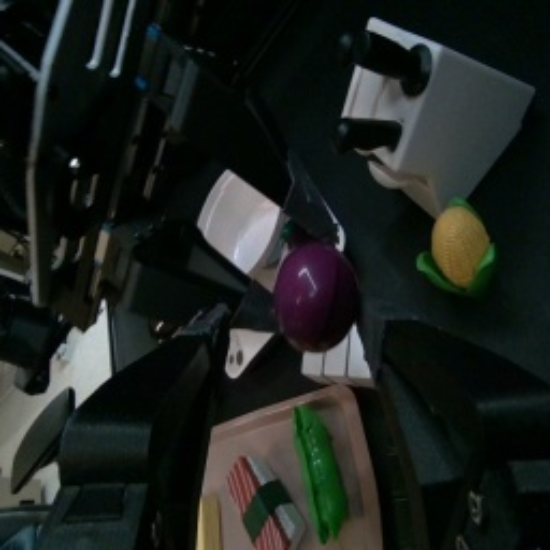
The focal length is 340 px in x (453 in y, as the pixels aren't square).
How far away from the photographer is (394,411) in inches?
4.52

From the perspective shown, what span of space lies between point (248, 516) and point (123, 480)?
0.26 metres

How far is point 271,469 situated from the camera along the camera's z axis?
1.097 ft

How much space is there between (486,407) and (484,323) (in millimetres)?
221

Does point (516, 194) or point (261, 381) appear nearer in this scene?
point (516, 194)

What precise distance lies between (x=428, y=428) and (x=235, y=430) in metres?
0.29

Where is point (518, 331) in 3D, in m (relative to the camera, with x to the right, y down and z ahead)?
(0.178, 0.032, 0.245)

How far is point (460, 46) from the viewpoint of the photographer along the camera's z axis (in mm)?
345

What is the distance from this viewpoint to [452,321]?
274 mm

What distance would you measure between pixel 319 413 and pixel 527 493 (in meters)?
0.26

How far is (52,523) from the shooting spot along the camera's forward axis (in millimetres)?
66

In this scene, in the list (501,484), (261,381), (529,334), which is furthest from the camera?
(261,381)

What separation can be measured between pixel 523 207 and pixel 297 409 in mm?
227

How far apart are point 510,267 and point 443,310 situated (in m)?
0.05

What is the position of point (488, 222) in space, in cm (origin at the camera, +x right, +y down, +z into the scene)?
(17.7, -3.2, 27.9)

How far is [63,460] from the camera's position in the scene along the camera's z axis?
2.74 inches

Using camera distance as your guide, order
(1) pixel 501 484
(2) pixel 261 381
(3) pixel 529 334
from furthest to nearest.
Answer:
(2) pixel 261 381 → (3) pixel 529 334 → (1) pixel 501 484

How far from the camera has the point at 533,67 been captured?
29.2 cm

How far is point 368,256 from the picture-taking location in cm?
34.1

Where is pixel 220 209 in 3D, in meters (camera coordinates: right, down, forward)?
(-0.076, -0.065, 0.456)

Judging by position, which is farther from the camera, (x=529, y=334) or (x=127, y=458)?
(x=529, y=334)

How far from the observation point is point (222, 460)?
0.38 m
